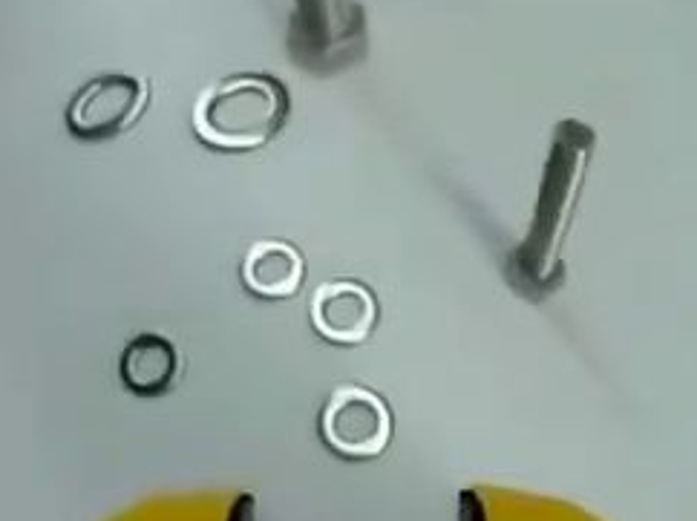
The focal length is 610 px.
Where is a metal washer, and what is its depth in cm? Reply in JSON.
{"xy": [93, 128], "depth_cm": 22.0}
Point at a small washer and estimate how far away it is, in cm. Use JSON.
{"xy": [349, 398], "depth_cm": 15.4}
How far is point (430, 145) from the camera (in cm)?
19.4
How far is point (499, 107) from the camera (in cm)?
20.0
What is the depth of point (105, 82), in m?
0.23
